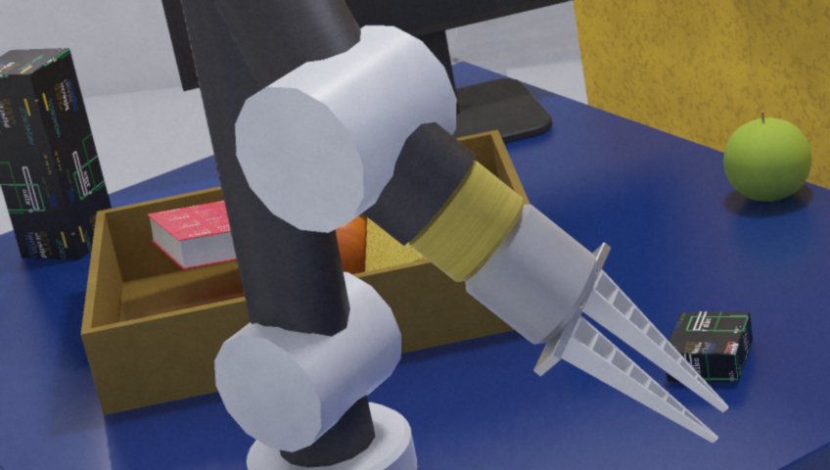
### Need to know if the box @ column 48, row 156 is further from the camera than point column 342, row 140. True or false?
true

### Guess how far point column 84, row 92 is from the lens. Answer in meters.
About 4.9 meters from the camera.

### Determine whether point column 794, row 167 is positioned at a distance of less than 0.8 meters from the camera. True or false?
false

